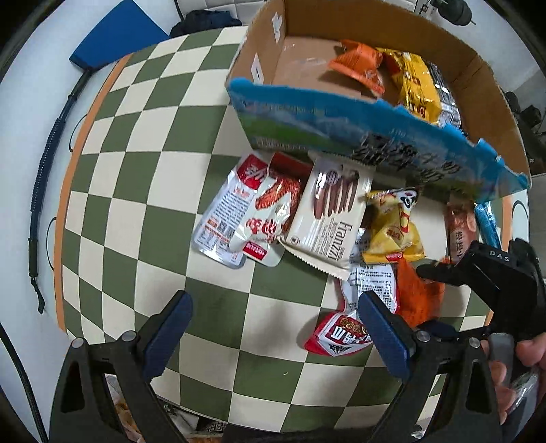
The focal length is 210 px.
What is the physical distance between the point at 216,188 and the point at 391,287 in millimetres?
230

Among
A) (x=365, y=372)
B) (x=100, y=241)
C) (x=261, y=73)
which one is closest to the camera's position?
(x=261, y=73)

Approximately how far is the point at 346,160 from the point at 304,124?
0.072m

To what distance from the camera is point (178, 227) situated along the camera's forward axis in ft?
0.789

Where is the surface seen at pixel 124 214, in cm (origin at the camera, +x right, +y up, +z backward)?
(-22.0, 2.5, -24.9)

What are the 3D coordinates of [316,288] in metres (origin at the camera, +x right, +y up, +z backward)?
(0.046, -0.064, -0.226)

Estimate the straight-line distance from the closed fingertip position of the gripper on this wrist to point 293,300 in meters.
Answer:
0.108

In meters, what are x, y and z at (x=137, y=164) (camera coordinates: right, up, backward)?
(-0.203, 0.100, -0.250)

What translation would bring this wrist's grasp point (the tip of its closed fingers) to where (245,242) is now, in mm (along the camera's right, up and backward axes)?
(-31, 23, -96)

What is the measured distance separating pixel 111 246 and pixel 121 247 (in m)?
0.024

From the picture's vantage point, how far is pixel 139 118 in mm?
254

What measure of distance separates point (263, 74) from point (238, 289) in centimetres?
25.3

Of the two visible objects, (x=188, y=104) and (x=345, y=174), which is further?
(x=188, y=104)

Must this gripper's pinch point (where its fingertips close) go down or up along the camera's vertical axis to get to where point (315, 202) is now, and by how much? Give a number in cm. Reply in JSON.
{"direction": "up", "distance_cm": 6.4}

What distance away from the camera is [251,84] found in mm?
113

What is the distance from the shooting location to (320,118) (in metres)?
0.140

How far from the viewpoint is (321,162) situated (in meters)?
0.205

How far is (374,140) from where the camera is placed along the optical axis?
0.150 metres

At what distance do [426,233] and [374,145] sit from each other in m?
0.143

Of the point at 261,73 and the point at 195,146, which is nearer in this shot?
the point at 261,73

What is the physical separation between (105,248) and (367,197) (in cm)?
36.9

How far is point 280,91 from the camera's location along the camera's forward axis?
0.377 feet

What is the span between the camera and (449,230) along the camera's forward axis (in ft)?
0.693

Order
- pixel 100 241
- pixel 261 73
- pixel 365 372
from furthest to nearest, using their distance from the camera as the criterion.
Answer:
pixel 100 241 > pixel 365 372 > pixel 261 73

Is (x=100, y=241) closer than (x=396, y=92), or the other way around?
(x=396, y=92)

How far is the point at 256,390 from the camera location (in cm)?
22.4

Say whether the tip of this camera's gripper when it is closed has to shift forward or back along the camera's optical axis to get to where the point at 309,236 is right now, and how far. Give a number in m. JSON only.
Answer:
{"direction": "forward", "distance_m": 0.076}
